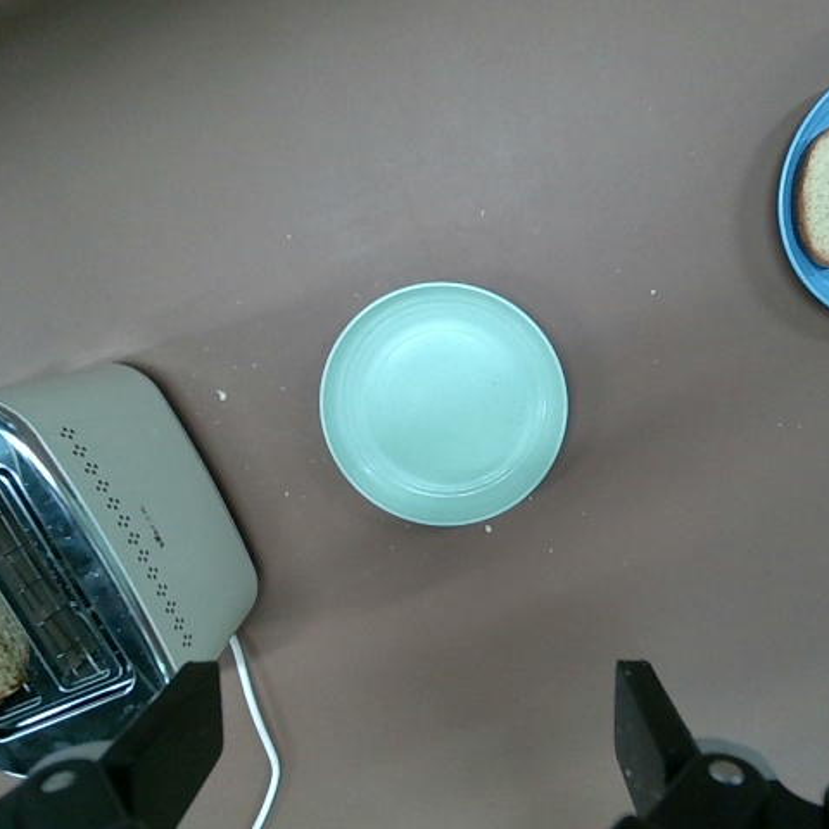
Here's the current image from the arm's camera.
Question: With the toaster as the goal, is the required motion of the pale green plate at 444,403 to the left or to the right in the image?
Answer: left

Question: Check this for me: is the pale green plate at 444,403 wider than 5.5 in? Return a boolean.
Answer: true

